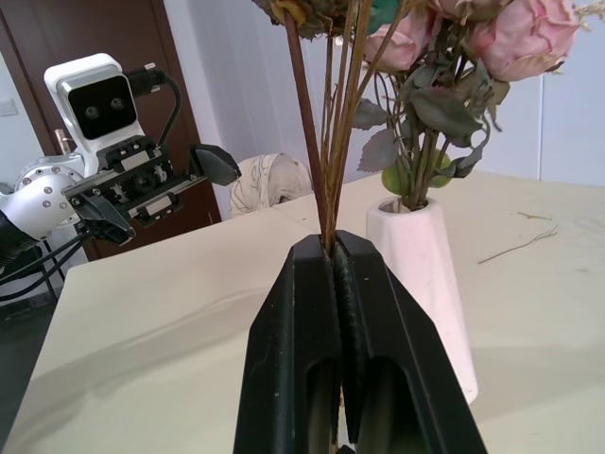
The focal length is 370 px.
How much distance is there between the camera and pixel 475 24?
0.520 ft

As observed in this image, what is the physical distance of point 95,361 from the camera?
39.3 cm

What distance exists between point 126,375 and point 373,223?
29.2cm

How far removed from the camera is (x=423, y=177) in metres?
0.218

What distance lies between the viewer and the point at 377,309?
0.065m

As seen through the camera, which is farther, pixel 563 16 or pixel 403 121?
pixel 403 121

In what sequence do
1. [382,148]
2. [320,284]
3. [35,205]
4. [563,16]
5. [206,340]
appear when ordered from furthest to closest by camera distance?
[206,340] → [35,205] → [382,148] → [563,16] → [320,284]

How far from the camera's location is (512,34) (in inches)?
6.11

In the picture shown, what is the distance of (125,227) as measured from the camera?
0.207m

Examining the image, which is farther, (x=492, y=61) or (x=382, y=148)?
(x=382, y=148)

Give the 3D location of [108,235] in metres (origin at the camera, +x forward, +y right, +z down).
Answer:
(0.218, -0.110, 0.006)

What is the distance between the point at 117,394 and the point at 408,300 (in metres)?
0.355

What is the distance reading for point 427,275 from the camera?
0.218 meters

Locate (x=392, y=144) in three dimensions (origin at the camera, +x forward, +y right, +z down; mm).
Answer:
(212, 55, -46)

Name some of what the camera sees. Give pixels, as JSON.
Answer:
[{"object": "yellow-blossom bouquet", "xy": [325, 142]}]

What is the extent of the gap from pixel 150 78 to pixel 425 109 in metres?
0.199

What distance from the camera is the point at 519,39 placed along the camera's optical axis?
15.6 cm

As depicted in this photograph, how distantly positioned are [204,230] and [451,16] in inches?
24.79
